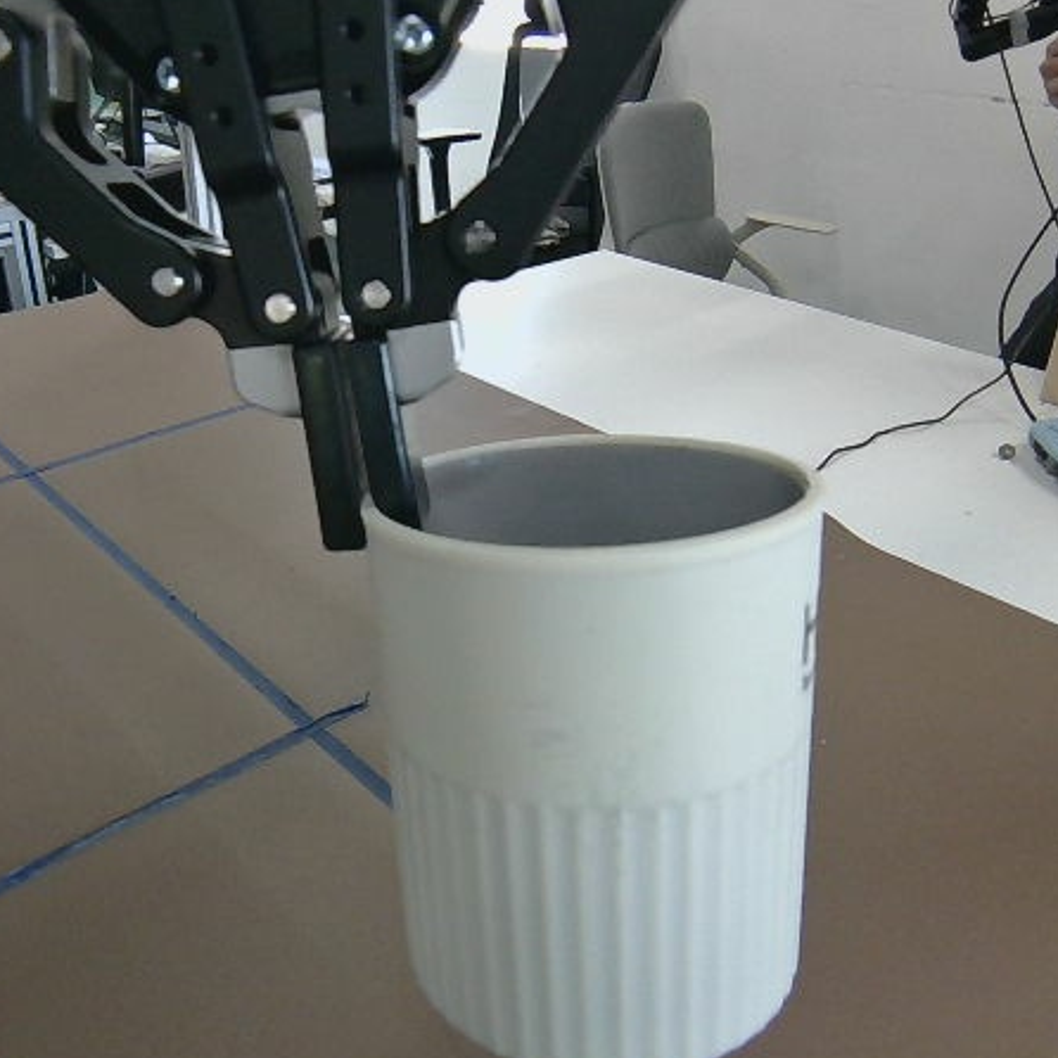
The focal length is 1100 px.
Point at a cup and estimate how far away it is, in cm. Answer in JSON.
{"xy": [598, 601], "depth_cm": 15.4}
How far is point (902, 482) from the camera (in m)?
1.050
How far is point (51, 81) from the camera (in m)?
0.179
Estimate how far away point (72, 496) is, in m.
0.832
